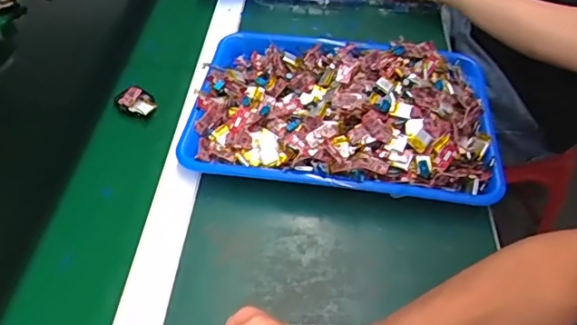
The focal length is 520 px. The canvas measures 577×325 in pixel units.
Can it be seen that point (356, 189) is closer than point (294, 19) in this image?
Yes

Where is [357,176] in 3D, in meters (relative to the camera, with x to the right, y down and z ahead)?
(0.067, 0.014, 0.500)

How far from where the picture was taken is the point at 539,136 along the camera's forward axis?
2.828 ft

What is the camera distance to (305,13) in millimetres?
774

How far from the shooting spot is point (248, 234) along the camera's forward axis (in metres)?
0.493

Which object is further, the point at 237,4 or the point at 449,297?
the point at 237,4

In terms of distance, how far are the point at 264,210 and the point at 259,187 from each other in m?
0.023

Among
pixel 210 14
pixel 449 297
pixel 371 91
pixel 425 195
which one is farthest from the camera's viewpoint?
pixel 210 14

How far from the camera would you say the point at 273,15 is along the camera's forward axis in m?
0.788

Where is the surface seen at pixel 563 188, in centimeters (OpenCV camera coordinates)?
(63.8, 6.0, 119.4)

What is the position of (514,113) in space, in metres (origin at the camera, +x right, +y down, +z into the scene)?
(0.367, -0.079, 0.835)

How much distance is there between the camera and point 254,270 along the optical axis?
462 millimetres

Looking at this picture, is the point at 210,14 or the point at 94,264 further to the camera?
the point at 210,14

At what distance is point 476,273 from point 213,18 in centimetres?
53.6

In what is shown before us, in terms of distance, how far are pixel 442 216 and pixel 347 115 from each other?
0.441ft

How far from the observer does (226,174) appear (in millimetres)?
513

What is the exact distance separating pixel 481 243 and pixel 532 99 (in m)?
0.411

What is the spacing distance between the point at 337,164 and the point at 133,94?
0.900 feet

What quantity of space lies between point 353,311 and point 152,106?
32.6cm

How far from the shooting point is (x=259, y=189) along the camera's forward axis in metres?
0.513

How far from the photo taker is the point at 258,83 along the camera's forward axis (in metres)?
0.603

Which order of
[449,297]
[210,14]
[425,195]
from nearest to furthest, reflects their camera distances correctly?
[449,297]
[425,195]
[210,14]

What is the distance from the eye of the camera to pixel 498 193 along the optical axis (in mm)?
494
